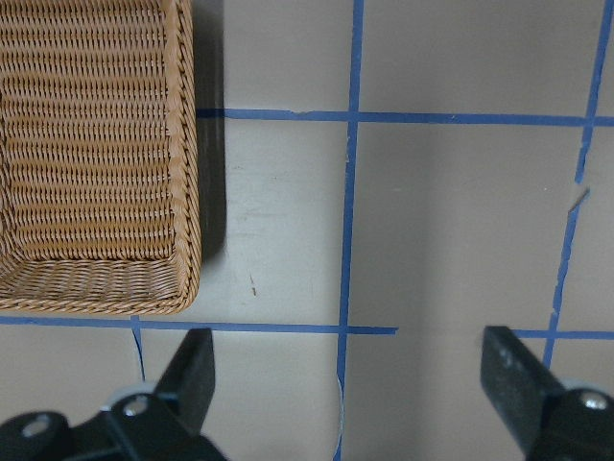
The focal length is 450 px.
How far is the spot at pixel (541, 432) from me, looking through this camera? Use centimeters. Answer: roughly 8.8 cm
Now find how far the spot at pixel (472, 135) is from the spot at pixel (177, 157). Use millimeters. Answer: roughly 296 mm
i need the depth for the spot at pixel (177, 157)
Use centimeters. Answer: roughly 43.5 cm
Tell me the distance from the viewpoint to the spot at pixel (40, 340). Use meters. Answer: roughly 0.522 m
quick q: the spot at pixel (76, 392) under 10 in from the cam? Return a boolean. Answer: false
